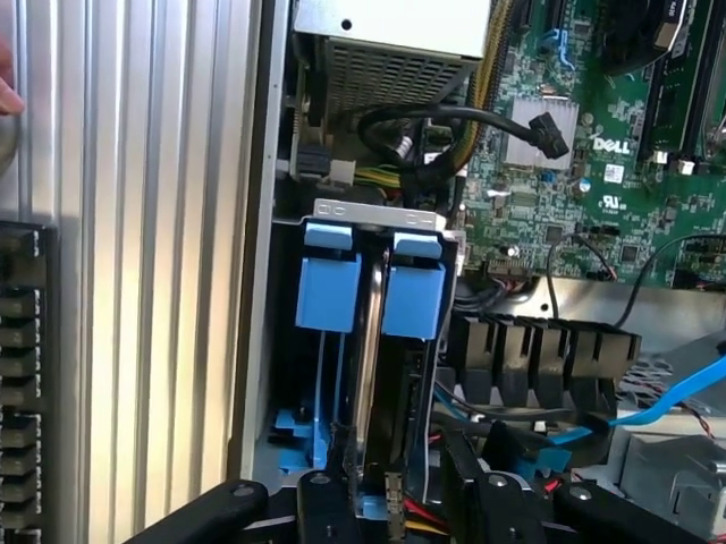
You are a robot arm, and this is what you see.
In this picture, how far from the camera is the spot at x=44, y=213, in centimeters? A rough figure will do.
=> Depth: 30 cm.
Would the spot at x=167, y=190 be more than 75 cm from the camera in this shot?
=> nope
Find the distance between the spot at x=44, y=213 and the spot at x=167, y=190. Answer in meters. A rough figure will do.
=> ~0.08 m
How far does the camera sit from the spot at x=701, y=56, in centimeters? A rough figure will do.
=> I'd estimate 26 cm.
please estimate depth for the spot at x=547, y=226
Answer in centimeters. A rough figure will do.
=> The spot at x=547, y=226 sits about 30 cm away.
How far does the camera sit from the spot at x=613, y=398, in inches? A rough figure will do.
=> 9 in or so.
